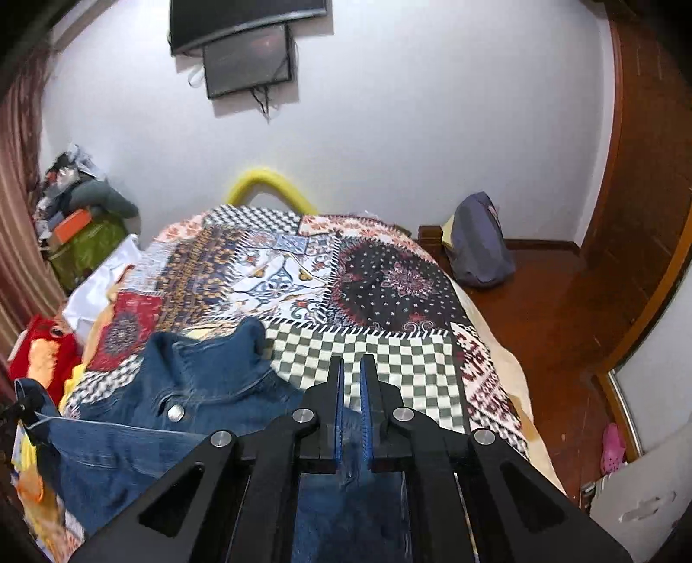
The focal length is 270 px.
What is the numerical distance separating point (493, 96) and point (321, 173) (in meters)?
0.992

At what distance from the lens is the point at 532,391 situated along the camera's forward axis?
797 millimetres

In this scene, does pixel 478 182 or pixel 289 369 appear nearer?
pixel 289 369

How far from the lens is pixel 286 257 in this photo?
52.0 cm

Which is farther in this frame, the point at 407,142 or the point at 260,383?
the point at 407,142

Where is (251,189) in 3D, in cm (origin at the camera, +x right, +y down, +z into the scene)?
(-49.9, -52.7, 122.2)

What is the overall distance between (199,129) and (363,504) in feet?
4.959

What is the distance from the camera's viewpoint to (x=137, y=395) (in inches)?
10.03

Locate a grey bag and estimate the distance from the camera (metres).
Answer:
(480, 247), 1.192 metres

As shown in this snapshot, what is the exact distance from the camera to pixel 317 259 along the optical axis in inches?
20.39

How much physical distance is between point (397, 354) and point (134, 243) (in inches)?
36.21

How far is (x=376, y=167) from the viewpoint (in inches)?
47.47

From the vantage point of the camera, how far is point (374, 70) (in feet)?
2.875

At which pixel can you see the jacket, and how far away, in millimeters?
(195, 390), 254 millimeters

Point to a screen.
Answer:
[247, 56]

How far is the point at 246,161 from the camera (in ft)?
3.770

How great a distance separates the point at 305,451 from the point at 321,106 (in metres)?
1.294

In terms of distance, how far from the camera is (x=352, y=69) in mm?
875

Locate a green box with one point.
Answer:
[82,251]

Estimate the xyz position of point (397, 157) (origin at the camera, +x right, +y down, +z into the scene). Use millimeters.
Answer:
(237, -661, 1172)

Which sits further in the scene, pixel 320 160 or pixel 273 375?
pixel 320 160
